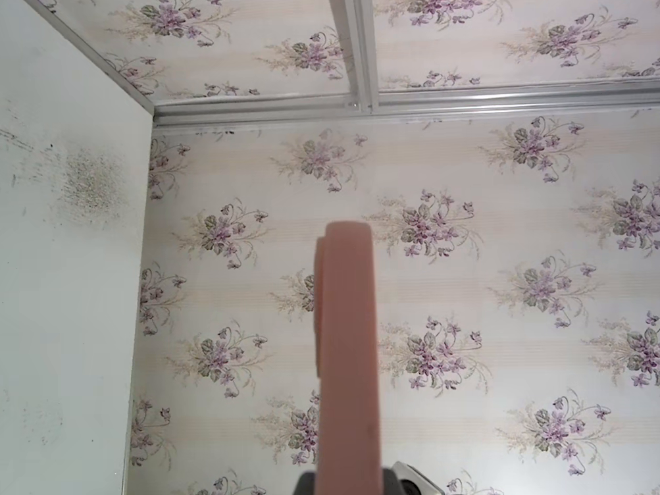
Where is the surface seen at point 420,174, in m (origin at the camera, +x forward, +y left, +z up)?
(0.798, -0.165, 0.124)

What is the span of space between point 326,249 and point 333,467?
0.037 m

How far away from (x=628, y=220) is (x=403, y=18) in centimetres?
50.2

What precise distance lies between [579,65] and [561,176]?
6.76 inches

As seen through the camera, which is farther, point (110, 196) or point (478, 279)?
point (478, 279)

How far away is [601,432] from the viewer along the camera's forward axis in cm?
70.7

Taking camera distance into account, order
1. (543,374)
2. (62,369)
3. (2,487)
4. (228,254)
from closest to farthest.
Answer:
(2,487), (62,369), (543,374), (228,254)

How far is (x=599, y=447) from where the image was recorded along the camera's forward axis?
705mm

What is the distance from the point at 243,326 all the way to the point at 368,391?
75.2 centimetres

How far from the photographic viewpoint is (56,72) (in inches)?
22.32

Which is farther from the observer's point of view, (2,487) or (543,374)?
(543,374)

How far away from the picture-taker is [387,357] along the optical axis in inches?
30.19

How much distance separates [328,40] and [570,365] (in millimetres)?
628

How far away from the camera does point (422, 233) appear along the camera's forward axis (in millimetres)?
786

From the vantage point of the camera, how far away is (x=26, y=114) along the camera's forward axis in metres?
0.520

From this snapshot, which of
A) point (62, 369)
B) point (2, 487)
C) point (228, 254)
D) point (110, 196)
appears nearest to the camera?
point (2, 487)

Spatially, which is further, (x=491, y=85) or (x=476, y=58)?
(x=491, y=85)

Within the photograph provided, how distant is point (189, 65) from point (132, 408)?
562mm

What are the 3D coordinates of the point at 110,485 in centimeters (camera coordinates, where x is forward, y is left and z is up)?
(66.5, 31.7, -32.3)

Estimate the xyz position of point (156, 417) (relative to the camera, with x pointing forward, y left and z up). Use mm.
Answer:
(800, 303, -279)

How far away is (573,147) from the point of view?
2.522ft

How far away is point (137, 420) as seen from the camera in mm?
803

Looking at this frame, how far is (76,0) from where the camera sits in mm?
581
